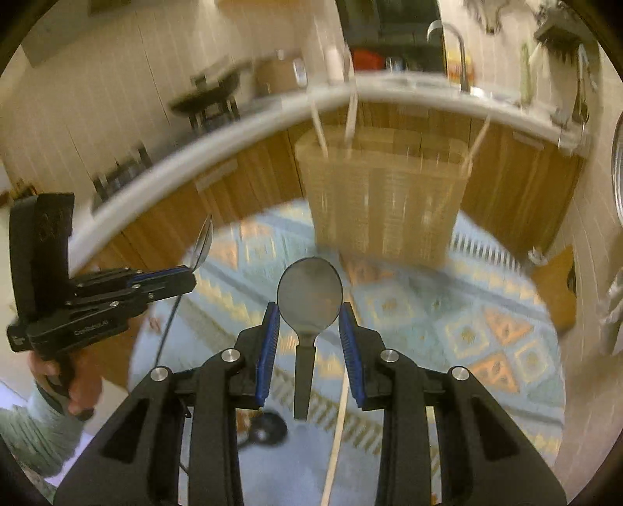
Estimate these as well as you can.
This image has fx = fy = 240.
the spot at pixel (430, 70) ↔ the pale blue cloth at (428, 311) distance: 156.1 centimeters
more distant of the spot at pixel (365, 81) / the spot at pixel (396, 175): the spot at pixel (365, 81)
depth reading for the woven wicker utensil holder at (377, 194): 24.2 centimeters
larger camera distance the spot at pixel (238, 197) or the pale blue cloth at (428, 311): the spot at pixel (238, 197)
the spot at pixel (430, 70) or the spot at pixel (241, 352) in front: the spot at pixel (241, 352)
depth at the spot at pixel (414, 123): 84.7 centimeters
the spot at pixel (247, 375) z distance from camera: 6.9 centimeters
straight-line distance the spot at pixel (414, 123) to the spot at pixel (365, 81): 41.0 centimeters
